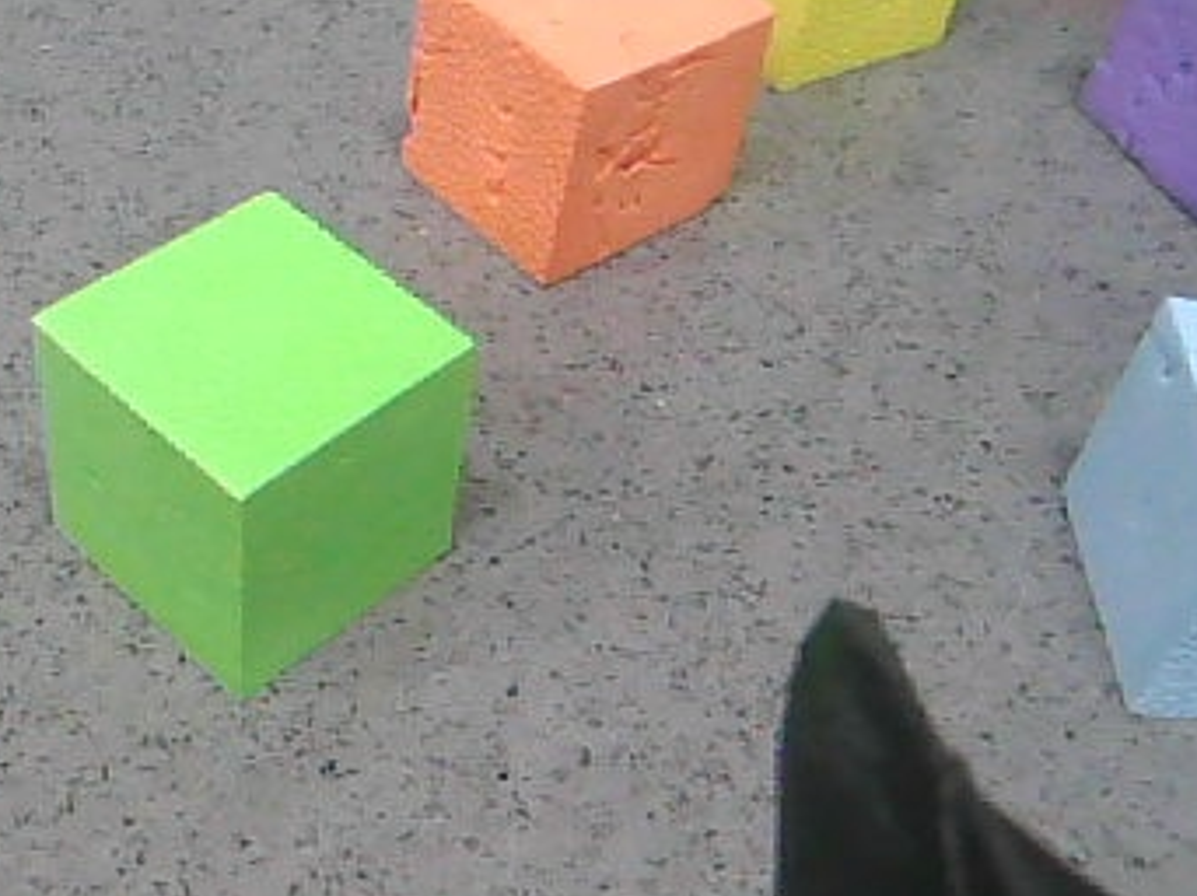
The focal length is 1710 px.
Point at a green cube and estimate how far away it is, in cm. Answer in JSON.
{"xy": [253, 435], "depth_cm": 30.4}
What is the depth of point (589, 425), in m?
0.395
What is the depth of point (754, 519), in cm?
37.9
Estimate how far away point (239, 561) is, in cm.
30.6
